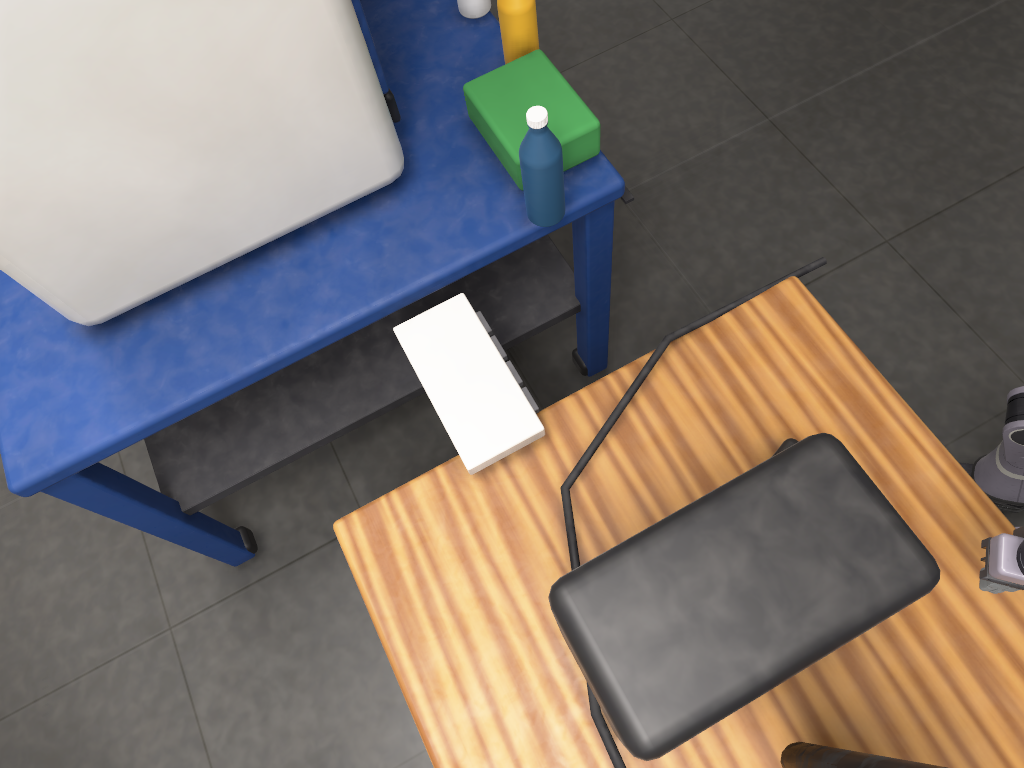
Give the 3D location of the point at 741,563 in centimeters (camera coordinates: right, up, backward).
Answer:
(24.2, -18.9, -75.1)

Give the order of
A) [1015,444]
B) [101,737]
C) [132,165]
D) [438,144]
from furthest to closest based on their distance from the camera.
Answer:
[101,737], [1015,444], [438,144], [132,165]

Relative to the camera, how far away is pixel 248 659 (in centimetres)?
190.2

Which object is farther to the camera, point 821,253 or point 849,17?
point 849,17

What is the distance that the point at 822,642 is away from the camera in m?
0.715

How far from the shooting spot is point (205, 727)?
1.843 m

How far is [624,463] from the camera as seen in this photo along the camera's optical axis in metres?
1.211

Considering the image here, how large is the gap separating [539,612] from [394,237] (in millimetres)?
738

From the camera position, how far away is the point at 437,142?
1456 mm

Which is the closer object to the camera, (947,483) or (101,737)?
(947,483)

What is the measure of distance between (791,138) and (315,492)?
1940mm

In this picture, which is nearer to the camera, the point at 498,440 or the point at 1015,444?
the point at 498,440

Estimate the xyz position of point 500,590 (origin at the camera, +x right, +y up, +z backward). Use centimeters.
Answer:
(-1.8, -33.2, -114.6)

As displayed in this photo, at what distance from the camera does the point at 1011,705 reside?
1008 millimetres

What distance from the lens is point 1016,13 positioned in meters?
2.547

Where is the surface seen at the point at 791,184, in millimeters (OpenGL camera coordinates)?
(920, 657, -2346)

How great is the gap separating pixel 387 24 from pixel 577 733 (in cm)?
149.4

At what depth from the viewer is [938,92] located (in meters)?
2.438

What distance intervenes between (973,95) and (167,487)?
278.0 centimetres

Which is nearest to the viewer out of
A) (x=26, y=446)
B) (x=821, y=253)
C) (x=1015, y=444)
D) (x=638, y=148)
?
(x=26, y=446)

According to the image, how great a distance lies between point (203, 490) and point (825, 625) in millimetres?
1431

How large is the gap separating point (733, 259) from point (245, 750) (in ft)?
6.434

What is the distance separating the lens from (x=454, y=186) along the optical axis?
1.405 metres
